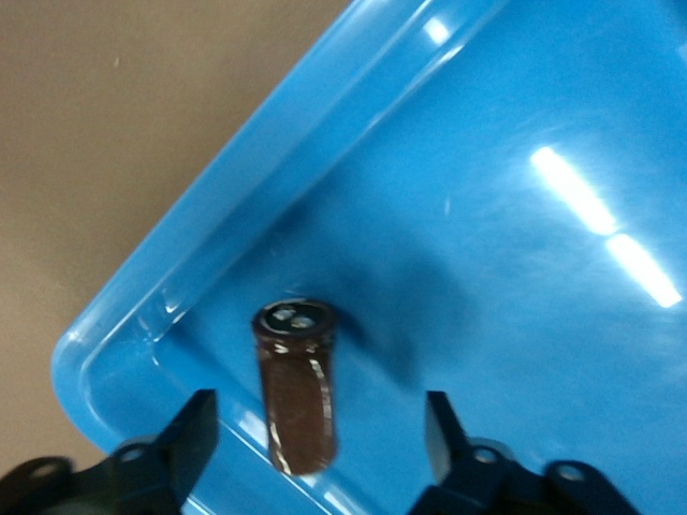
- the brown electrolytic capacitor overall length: 7 cm
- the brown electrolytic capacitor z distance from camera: 14 cm
